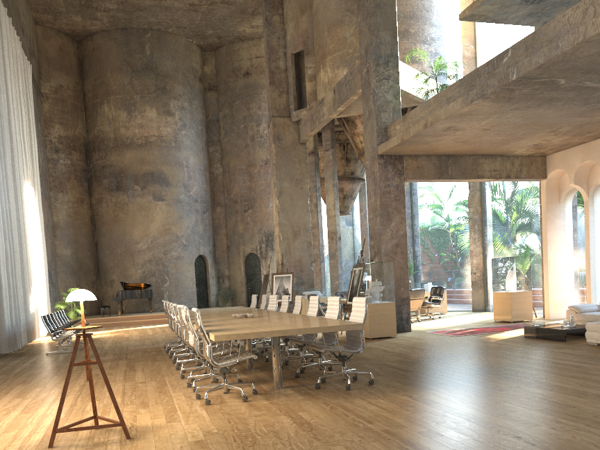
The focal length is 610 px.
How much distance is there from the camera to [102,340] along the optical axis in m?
15.9

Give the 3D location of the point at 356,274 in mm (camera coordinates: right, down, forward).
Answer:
(4758, 4148, 51174)

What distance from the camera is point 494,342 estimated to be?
10.4 metres

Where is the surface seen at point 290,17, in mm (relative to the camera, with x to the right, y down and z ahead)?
(-269, -6376, 20351)

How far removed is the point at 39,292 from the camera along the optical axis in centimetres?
1757

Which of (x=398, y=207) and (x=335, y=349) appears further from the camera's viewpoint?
(x=398, y=207)

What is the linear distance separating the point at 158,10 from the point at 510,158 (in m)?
15.6

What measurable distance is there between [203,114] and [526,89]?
20.0m

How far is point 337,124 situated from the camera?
21.3 meters

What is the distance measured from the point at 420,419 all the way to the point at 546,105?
6.89 metres

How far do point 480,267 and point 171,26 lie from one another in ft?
51.3

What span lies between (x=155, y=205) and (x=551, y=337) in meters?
18.4

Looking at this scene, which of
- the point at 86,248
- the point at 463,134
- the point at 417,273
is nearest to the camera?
the point at 463,134

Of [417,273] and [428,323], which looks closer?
[428,323]

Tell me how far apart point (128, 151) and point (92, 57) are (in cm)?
409

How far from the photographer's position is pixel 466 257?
39040mm

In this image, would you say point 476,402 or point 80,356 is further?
point 80,356

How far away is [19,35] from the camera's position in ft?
67.0

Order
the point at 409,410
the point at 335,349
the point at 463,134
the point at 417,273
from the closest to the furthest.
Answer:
1. the point at 409,410
2. the point at 335,349
3. the point at 463,134
4. the point at 417,273

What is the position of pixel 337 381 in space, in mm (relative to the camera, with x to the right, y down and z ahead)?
(459, 1895, 7242)

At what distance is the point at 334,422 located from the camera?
5.12 meters

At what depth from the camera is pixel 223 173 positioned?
28.1 metres

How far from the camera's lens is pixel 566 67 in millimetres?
8315
